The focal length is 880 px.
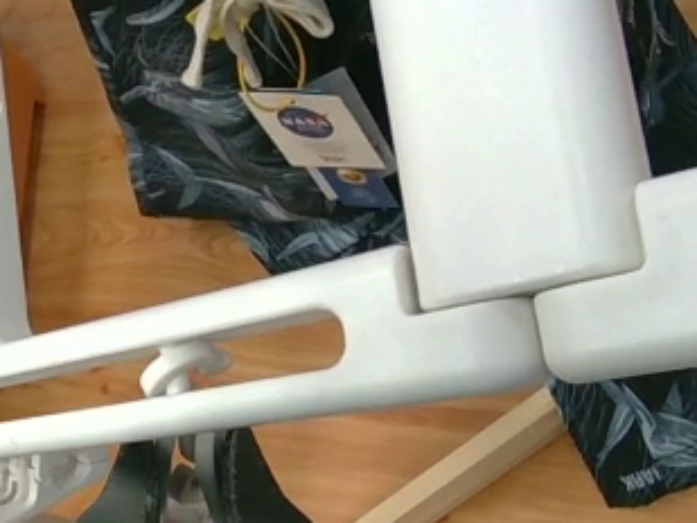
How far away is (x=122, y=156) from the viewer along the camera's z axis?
69.8 centimetres

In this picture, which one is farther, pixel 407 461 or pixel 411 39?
pixel 407 461

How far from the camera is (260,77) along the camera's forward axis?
0.410 m

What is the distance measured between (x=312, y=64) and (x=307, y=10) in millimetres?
38

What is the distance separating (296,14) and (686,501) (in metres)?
0.306

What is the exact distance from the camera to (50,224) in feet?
2.279

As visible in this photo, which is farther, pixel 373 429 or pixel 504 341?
pixel 373 429

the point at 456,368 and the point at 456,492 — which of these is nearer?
the point at 456,368

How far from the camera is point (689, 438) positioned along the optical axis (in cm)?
45.1

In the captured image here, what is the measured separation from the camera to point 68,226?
686 mm

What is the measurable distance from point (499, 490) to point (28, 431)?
0.407m

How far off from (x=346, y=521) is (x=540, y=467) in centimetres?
11.4

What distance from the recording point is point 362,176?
47.9cm

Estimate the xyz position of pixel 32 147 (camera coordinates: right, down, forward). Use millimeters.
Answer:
(-272, -99, 734)

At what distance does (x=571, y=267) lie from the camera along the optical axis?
0.092 metres

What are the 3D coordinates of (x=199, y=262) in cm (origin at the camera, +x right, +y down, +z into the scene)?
(-10.8, 0.1, 62.8)

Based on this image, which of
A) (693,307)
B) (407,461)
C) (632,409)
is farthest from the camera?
(407,461)

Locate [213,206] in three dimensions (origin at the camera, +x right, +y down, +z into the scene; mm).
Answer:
(-87, -35, 559)

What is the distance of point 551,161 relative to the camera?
0.309 ft

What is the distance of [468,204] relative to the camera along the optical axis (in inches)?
3.80

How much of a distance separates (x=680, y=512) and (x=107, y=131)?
1.656 feet

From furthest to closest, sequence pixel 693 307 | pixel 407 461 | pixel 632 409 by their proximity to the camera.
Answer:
pixel 407 461 > pixel 632 409 > pixel 693 307
